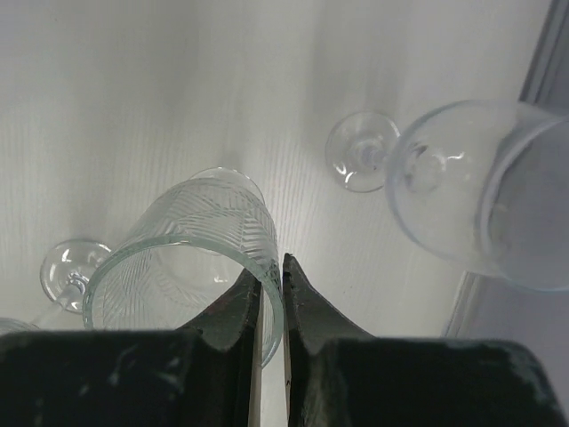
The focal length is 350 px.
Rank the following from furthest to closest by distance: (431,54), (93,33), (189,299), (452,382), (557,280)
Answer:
1. (557,280)
2. (431,54)
3. (93,33)
4. (189,299)
5. (452,382)

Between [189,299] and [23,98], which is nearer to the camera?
[189,299]

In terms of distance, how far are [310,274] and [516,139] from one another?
0.235 meters

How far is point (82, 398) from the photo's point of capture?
0.030m

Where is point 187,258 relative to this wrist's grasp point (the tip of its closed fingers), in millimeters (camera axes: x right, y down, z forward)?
(-47, 2, 31)

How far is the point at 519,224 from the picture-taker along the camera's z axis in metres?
0.363

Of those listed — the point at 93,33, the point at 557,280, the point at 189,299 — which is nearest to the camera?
the point at 189,299

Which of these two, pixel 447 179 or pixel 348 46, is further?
pixel 447 179

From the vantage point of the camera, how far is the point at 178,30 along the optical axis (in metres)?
0.260

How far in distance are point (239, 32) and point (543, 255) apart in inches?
13.65

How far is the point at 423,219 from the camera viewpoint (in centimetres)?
32.8

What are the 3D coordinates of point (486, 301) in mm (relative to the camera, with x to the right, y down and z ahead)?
(221, 93, 377)

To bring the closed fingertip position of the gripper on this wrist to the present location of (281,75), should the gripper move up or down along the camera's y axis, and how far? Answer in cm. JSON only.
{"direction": "up", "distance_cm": 13.3}

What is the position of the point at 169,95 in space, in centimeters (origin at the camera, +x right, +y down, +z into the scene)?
(-9.0, -9.4, 27.1)

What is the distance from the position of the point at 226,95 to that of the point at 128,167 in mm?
98

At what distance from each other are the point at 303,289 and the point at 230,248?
32 millimetres

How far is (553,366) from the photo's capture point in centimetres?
31.2

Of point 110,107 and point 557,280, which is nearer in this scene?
point 110,107

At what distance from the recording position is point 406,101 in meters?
0.297

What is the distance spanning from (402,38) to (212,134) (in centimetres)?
17.4

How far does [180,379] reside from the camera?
0.031m

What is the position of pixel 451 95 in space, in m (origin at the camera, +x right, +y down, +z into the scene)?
(0.145, -0.105, 0.300)

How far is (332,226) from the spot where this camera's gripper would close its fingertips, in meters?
0.176

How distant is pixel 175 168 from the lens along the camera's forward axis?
0.286m

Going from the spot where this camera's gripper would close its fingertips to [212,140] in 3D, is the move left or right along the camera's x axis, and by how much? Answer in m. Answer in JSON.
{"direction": "left", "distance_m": 0.055}

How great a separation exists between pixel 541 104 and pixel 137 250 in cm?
37.1

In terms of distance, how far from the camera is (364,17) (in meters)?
0.275
